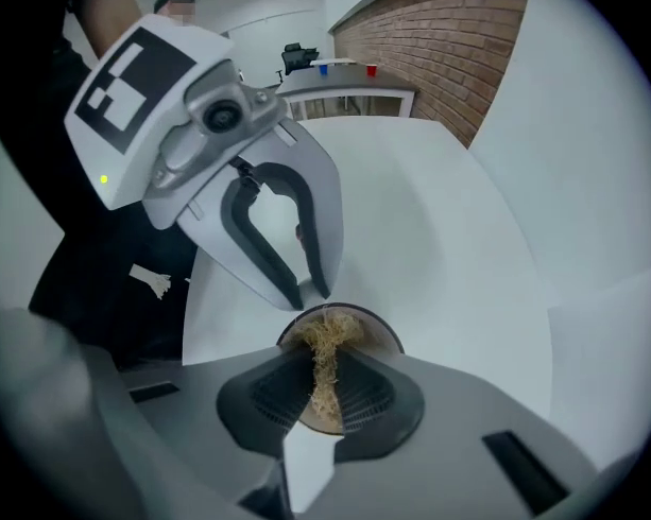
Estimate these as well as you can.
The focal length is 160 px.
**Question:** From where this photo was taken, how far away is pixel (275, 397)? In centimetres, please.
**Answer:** It's 5.1 centimetres away.

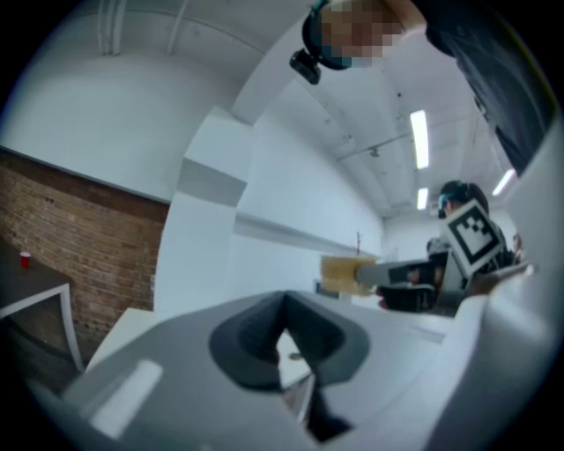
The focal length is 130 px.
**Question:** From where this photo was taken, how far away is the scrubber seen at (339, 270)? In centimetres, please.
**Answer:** It's 18.4 centimetres away.

